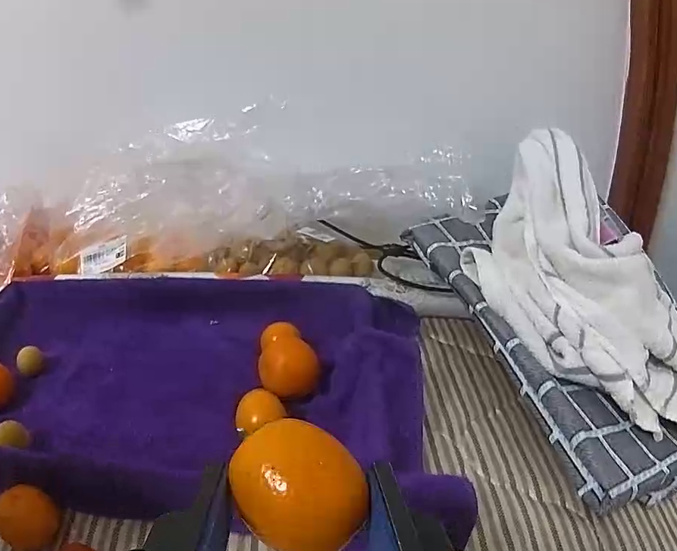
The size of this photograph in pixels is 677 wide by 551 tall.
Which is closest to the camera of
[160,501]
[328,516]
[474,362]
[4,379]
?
[328,516]

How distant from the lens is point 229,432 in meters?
0.274

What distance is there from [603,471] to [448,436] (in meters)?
0.108

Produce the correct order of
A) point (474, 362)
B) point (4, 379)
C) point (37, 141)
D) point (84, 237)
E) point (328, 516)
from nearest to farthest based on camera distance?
1. point (328, 516)
2. point (4, 379)
3. point (474, 362)
4. point (84, 237)
5. point (37, 141)

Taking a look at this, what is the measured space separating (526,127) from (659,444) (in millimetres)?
397

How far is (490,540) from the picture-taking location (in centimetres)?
22.0

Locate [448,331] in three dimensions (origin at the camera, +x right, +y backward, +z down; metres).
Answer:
(0.097, -0.403, 0.047)

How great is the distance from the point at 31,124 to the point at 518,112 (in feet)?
1.914

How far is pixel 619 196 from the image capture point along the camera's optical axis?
0.549m

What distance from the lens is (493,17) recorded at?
0.464 m

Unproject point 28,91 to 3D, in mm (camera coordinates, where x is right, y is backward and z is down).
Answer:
(-360, -442, -241)

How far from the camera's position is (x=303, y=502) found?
3.62 inches

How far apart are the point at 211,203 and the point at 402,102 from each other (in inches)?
9.46

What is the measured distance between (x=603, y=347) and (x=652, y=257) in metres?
0.356

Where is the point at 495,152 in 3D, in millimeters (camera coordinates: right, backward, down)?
(191, -535, -154)

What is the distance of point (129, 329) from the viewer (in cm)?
36.6

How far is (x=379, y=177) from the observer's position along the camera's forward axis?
1.351ft

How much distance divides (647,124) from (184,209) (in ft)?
1.871

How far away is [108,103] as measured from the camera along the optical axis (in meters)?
0.466

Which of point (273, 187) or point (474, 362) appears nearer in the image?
point (474, 362)

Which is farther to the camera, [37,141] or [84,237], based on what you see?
[37,141]

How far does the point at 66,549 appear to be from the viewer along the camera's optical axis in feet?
0.573
